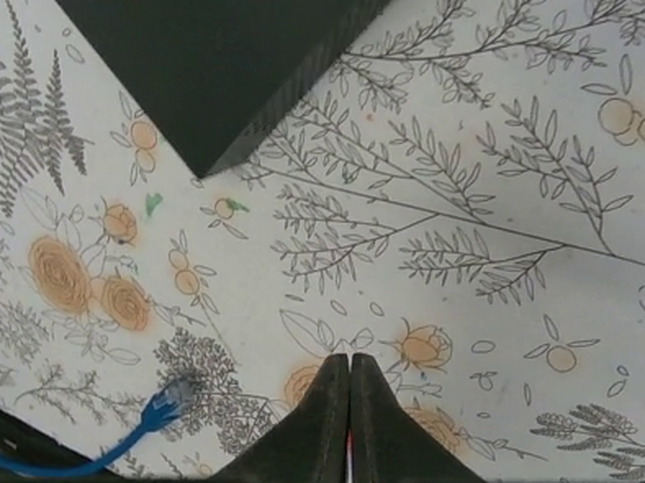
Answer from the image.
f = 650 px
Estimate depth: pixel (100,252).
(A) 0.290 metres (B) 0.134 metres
(A) 0.290 metres
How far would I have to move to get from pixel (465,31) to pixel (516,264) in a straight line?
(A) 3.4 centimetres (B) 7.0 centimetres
(B) 7.0 centimetres
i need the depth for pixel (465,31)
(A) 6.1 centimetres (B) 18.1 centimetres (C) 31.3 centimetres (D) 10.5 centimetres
(B) 18.1 centimetres
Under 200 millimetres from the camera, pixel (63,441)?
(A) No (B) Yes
(A) No
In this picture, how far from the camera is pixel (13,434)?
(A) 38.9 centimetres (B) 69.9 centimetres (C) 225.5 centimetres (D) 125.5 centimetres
(A) 38.9 centimetres
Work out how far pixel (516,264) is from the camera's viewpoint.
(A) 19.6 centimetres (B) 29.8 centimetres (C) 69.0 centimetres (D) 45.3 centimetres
(A) 19.6 centimetres
